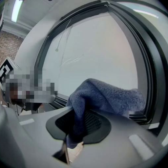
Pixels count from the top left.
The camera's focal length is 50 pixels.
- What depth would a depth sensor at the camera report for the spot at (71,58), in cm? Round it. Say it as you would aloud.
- Twenty-six centimetres
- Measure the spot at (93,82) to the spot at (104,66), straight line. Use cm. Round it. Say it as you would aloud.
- Thirteen centimetres
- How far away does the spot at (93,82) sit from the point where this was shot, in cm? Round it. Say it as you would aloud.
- Nine centimetres
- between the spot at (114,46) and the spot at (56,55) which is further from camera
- The spot at (56,55)
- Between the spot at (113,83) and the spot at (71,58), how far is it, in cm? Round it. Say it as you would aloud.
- Twenty-five centimetres
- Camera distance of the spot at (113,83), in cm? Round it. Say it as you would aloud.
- Sixteen centimetres
